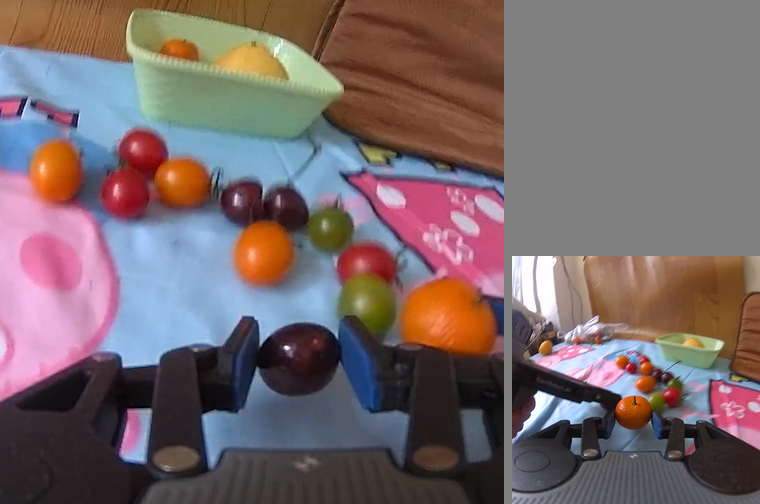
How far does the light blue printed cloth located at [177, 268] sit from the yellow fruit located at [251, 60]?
~18.1 cm.

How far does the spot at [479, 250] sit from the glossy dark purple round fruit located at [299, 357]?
~23.3 cm.

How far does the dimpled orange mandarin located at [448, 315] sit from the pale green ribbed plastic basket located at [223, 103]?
~21.8 cm.

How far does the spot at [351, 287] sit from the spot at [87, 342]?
~12.0 cm.

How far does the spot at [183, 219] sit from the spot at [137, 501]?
~19.0 cm.

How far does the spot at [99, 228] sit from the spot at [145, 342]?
~6.9 cm.

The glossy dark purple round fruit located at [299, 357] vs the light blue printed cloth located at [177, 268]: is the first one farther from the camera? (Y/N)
N.

